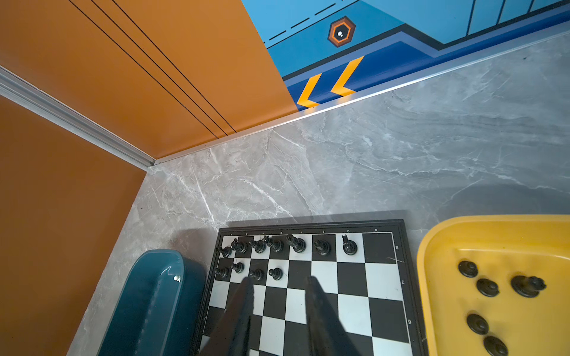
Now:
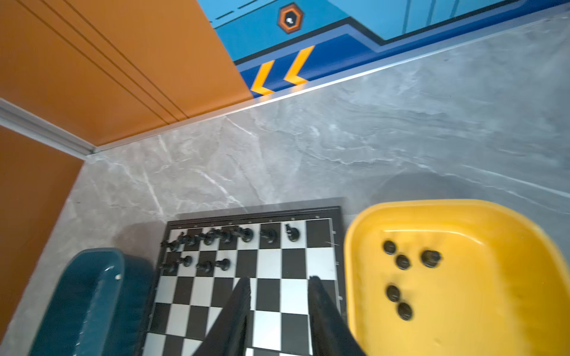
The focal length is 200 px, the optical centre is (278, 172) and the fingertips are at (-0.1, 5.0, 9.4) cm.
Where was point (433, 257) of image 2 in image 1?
[533, 284]
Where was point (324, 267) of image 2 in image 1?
[387, 285]
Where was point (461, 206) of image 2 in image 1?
[566, 223]
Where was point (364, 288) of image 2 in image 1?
[437, 315]
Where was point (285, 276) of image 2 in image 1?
[342, 291]
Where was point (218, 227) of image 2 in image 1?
[269, 236]
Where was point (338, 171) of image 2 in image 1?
[396, 182]
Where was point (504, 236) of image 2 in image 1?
out of view
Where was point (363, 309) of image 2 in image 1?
[439, 340]
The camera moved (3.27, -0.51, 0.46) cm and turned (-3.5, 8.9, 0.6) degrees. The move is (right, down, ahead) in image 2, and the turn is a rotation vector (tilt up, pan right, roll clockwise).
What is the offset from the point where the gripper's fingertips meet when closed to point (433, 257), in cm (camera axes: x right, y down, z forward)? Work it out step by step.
Match in image 1: (533, 284)
Lens distortion: small
Without the rotation = (533, 284) rotated by (3.5, -8.9, -0.6) degrees = (460, 251)
Disparity in x = 460 - 433 = 27 px
Pixels from centre = 460 - 278 = 182 px
Depth = (focal length * move right - pixels from centre * move ahead) / disparity = (200 * 3.27 - 182 * 0.46) / 27 = (654 - 83.72) / 27 = 570.28 / 27 = 21.1 cm
Right of the camera ~ 16.4 cm
Down from the camera ~ 8.4 cm
From the fingertips = (right, down, depth) - fingertips = (16.4, 8.4, 21.1) - (-0.1, 5.0, 9.4) = (16.5, 3.4, 11.7) cm
Is that point where the fingertips would close? no
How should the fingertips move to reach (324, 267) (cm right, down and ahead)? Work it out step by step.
Match in image 1: (387, 285)
Lens distortion: small
Without the rotation = (387, 285) rotated by (3.5, -8.9, -0.6) degrees = (348, 262)
Disparity in x = 348 - 324 = 24 px
Pixels from centre = 348 - 278 = 70 px
Depth = (focal length * move right - pixels from centre * move ahead) / disparity = (200 * 3.27 - 70 * 0.46) / 24 = (654 - 32.2) / 24 = 621.8 / 24 = 25.9 cm
Right of the camera ~ 6.0 cm
Down from the camera ~ 11.5 cm
From the fingertips = (right, down, depth) - fingertips = (6.0, 11.5, 25.9) - (-0.1, 5.0, 9.4) = (6.1, 6.5, 16.5) cm
Is that point where the fingertips would close? no
